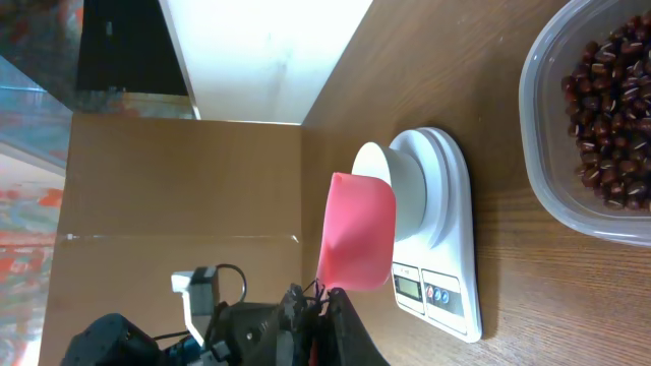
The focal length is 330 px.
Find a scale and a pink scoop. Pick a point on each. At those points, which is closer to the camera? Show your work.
Scale: pixel (432, 269), depth ≈ 35.5 cm
Pink scoop: pixel (356, 257), depth ≈ 10.5 cm
Compare the depths: 10.5 < 35.5
Closer: pink scoop
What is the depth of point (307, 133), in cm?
111.6
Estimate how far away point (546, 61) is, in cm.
17.6
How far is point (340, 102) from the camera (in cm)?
77.6
